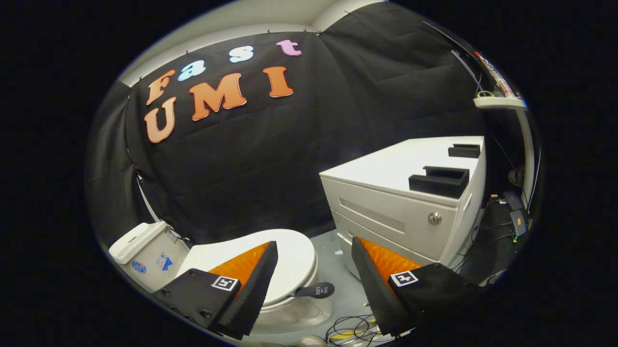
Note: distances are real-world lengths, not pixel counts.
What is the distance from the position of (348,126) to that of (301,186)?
0.628 metres

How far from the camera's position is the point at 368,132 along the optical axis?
113.4cm

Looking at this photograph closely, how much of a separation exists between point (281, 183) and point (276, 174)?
8.0 cm

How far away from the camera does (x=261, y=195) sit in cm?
104.5

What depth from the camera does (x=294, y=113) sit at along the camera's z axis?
98.9 centimetres

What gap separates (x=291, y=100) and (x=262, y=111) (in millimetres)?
220

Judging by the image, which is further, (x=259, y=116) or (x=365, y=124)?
(x=365, y=124)

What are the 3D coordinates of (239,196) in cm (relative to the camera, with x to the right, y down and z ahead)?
(-51.1, 13.4, 99.5)

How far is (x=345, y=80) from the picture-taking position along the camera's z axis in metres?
1.028

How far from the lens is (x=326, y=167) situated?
3.766 ft

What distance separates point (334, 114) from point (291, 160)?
0.510 meters

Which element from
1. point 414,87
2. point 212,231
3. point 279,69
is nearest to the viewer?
point 414,87

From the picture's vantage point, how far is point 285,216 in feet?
3.786

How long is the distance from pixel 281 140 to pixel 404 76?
3.207 ft

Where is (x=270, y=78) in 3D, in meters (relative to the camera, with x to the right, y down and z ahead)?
(-0.307, -0.824, 0.871)

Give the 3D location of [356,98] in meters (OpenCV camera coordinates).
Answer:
(0.334, -0.738, 1.056)

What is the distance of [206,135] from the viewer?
812 millimetres

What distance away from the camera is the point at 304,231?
125.4 centimetres

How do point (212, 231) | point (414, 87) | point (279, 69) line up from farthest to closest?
point (212, 231) > point (279, 69) > point (414, 87)

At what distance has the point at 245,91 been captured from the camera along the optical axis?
32.81 inches

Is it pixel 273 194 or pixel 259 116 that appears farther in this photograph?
pixel 273 194

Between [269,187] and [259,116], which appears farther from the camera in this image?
[269,187]

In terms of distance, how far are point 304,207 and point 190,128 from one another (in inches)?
42.06
